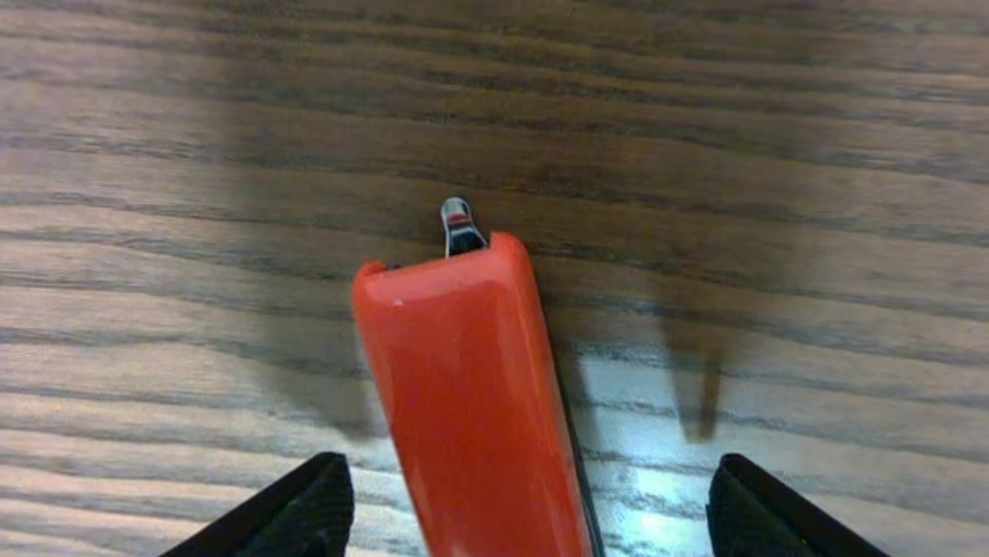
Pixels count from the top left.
(1) The red marker located at <474, 407>: lateral and vertical shift needed to align the TCP? Don't use digits.
Solution: left: one centimetre / up: three centimetres
